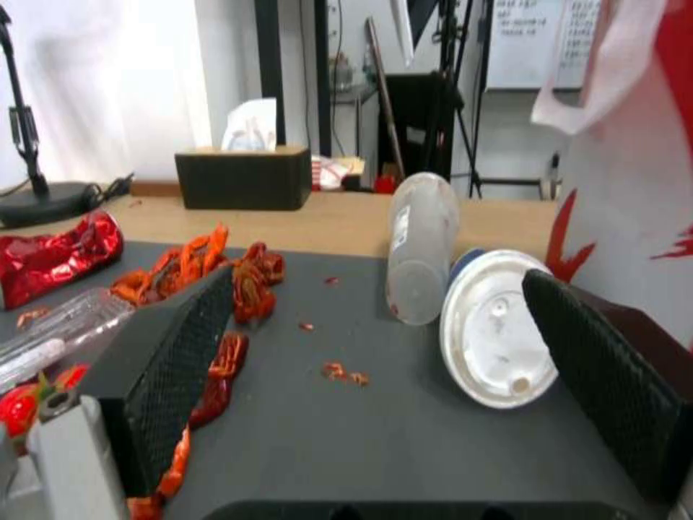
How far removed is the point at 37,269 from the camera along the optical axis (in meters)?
0.404

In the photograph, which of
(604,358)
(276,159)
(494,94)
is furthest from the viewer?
(494,94)

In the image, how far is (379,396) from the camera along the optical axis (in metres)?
0.283

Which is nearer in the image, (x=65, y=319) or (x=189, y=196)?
(x=65, y=319)

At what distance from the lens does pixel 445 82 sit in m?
1.815

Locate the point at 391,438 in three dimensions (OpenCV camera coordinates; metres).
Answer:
(0.031, 0.095, 0.250)

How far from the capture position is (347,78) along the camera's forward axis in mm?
1715

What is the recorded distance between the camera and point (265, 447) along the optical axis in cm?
24.7

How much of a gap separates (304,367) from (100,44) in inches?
28.49

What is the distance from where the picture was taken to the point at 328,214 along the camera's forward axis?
0.618 m

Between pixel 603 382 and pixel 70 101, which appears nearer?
pixel 603 382

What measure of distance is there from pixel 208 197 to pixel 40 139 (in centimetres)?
49.2

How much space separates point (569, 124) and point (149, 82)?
720mm

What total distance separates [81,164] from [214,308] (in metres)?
0.921

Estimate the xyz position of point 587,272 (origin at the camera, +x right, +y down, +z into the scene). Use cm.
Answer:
(19.3, 0.7, 28.1)

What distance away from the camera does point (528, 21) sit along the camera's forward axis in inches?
80.72

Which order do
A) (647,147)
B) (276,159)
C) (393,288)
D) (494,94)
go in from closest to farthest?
(647,147) < (393,288) < (276,159) < (494,94)

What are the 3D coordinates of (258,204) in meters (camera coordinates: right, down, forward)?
(-0.162, -0.077, 0.638)

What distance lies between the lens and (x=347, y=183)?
3.910ft

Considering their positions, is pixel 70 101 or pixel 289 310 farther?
pixel 70 101

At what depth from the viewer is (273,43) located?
782 millimetres

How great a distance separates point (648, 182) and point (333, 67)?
1.672 metres

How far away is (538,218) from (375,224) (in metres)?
0.275
